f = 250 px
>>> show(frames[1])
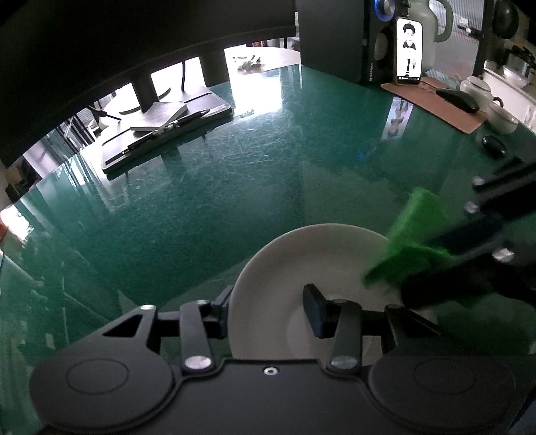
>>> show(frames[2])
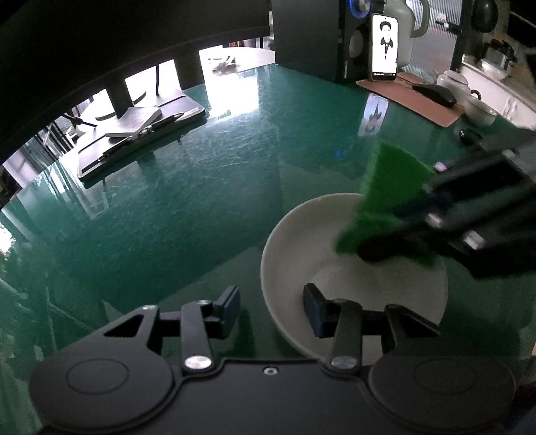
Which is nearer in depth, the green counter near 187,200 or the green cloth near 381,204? The green cloth.
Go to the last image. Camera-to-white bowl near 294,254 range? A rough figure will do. 6 in.
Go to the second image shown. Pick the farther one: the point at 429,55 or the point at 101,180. The point at 429,55.
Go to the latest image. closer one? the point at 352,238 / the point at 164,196 The point at 352,238.
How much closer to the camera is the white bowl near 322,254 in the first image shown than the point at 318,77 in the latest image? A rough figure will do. 12 in.
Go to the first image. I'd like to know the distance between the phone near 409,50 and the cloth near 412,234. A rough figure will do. 19 in.
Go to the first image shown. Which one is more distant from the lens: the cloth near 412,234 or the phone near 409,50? The phone.
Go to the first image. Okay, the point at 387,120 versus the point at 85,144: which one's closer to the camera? The point at 387,120.
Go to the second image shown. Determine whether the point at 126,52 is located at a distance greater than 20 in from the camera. No.
